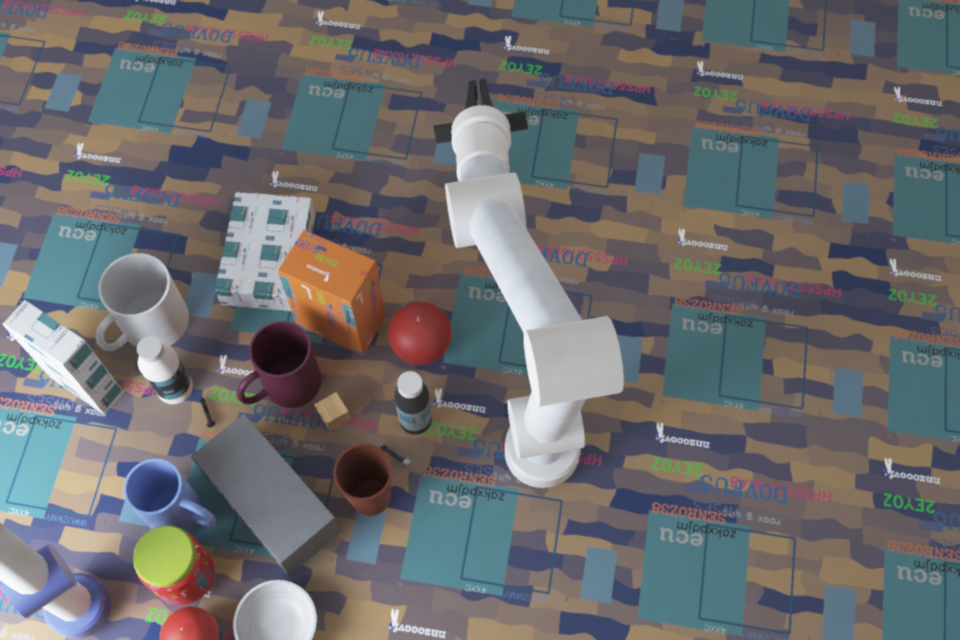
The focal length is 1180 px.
Q: the camera and the point at <18, 457> less than 3 feet apart?
Options: Yes | No
A: No
Q: Give the depth of the box at pixel <64, 356> relative to the camera.
Options: 3.2 feet | 4.6 feet | 6.6 feet
A: 4.6 feet
Q: Say the depth of the point at <71, 109>.
Options: 2.7 feet | 1.3 feet | 5.8 feet
A: 5.8 feet
Q: Say the depth of the point at <442, 226>.
Options: 5.5 feet | 2.6 feet | 3.8 feet | 1.8 feet
A: 5.5 feet
Q: Please report the distance between the lens and the point at <34, 194>.
Options: 3.3 feet | 5.6 feet
A: 5.6 feet
